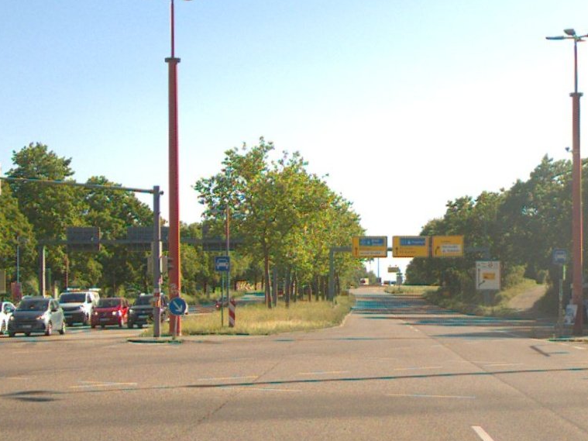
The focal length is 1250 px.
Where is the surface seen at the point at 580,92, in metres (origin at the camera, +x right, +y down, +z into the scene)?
(12.62, -5.34, 54.74)

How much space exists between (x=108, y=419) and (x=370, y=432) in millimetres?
3734

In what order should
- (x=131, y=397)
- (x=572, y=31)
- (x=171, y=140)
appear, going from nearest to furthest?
(x=131, y=397)
(x=171, y=140)
(x=572, y=31)

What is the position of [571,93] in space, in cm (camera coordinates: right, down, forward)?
(1221, -533, 5478)

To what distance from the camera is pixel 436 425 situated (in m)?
15.2

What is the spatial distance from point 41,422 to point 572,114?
140 feet

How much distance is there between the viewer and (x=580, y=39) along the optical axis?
182ft

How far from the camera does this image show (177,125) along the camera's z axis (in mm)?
48524

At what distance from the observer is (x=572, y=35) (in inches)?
2150

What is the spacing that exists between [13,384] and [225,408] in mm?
6058

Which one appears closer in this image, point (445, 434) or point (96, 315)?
point (445, 434)

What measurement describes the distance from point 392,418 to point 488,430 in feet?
5.84

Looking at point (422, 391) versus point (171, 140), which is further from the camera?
point (171, 140)

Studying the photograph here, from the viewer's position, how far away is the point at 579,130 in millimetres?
54739

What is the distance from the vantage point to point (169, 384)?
866 inches

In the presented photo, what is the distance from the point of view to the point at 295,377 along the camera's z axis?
79.1 ft

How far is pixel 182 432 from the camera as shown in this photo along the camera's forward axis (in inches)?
569

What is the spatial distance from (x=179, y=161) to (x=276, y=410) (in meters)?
32.0

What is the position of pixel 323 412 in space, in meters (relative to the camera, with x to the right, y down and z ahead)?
(0.40, 2.50, 16.99)

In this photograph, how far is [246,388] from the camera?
21.1 m

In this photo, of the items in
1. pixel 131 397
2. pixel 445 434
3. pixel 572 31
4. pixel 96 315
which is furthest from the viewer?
pixel 96 315

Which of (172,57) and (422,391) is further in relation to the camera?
(172,57)

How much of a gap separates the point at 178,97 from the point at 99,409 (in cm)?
3206
